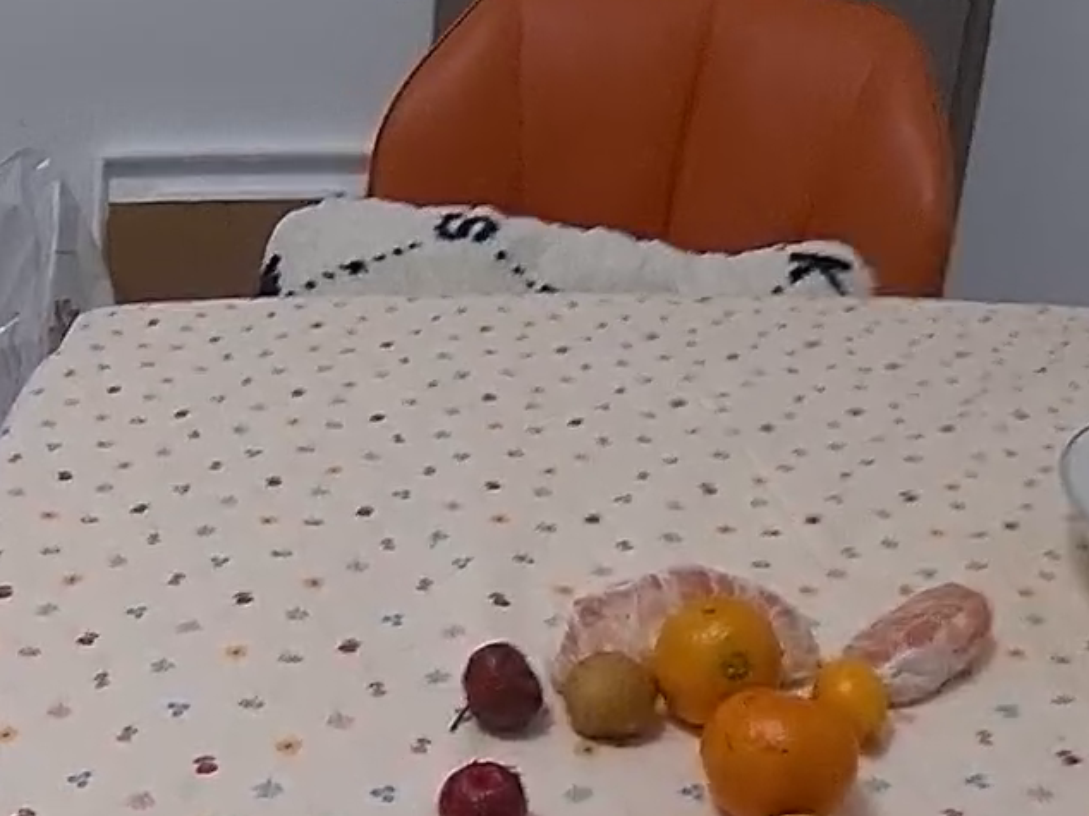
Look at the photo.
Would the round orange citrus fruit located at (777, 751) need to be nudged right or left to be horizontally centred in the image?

Left

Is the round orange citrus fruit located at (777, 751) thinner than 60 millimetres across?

Yes

